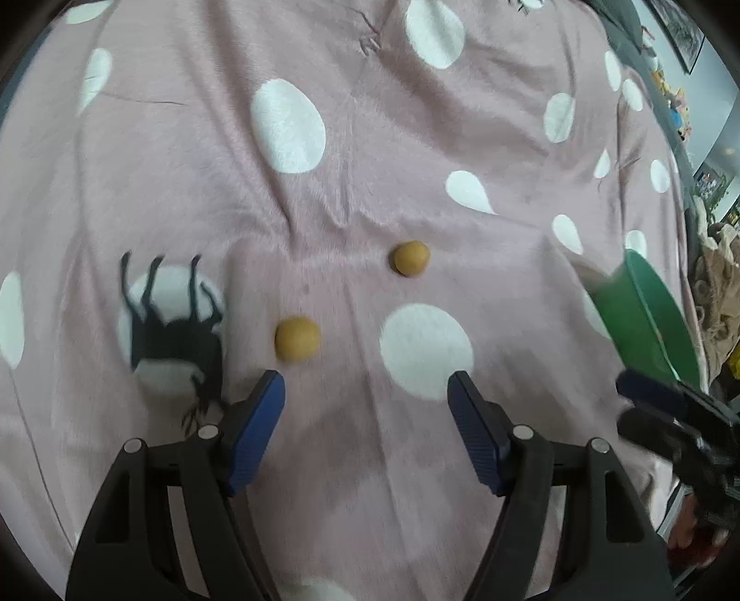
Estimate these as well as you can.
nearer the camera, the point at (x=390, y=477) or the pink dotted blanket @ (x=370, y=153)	point at (x=390, y=477)
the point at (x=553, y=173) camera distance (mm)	304
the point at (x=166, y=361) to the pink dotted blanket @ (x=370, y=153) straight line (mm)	204
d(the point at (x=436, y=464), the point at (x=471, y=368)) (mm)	71
